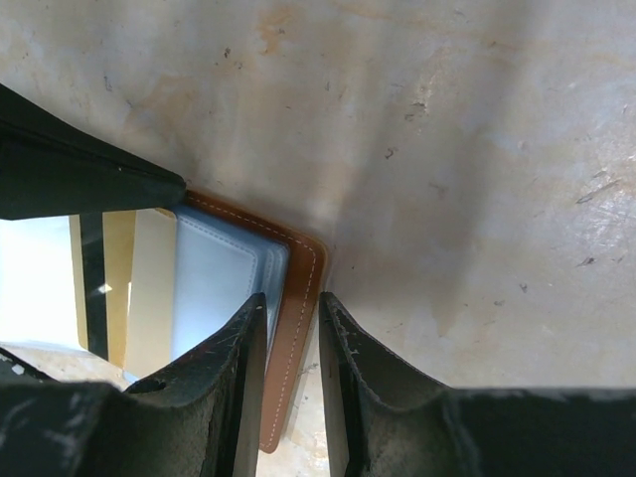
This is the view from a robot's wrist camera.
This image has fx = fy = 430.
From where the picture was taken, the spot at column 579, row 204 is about 0.113 m away.
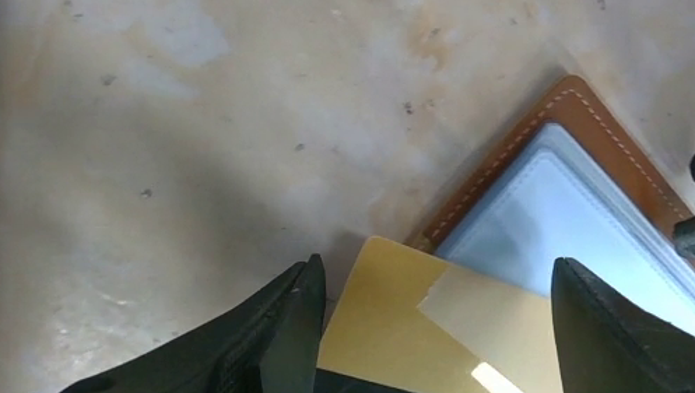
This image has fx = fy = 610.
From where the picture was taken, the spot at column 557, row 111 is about 0.155 m away.
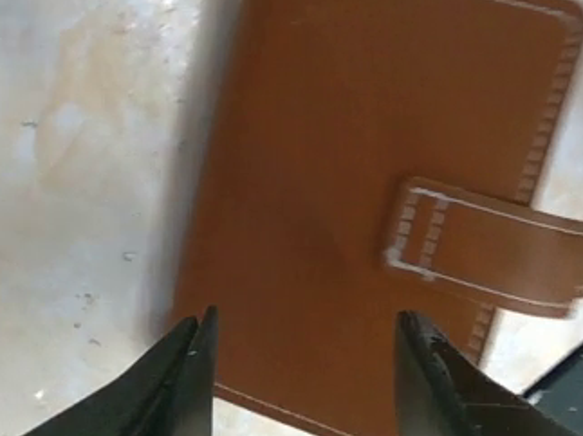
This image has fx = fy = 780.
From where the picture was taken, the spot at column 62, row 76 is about 0.164 m away.
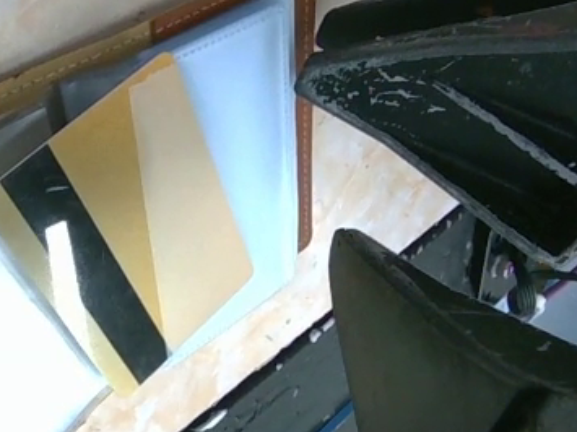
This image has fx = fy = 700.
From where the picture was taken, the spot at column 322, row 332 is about 0.301 m away.
